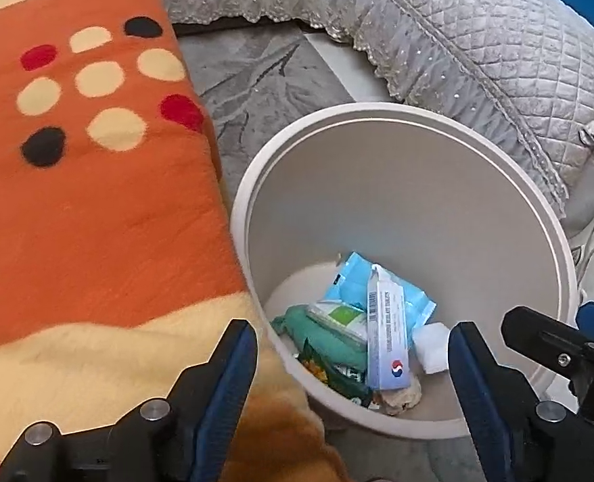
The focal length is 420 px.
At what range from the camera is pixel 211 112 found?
3.009 feet

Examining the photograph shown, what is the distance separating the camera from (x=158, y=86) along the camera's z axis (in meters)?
0.223

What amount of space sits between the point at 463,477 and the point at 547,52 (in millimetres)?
710

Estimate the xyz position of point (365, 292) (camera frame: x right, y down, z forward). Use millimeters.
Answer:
(78, 59, 471)

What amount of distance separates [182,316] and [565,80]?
64.4cm

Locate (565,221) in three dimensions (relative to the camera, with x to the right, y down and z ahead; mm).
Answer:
(432, -30, 575)

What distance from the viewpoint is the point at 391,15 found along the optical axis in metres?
0.831

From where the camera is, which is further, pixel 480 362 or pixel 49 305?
pixel 49 305

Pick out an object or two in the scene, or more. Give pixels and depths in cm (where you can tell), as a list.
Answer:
- round cream plastic waste bin (534, 209): 31.5 cm
- light blue wrapper (358, 274)
- white tablet carton (386, 331): 40.4 cm

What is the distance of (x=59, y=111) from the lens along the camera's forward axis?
0.669 ft

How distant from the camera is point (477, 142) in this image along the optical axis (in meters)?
0.334

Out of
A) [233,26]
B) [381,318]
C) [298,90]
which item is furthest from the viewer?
[233,26]

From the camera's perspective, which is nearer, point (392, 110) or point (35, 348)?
point (35, 348)

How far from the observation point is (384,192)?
1.340 ft

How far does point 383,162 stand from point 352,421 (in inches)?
9.57

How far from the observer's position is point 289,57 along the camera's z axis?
1049 mm

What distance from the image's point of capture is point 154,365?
0.471 feet

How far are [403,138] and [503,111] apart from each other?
363 millimetres
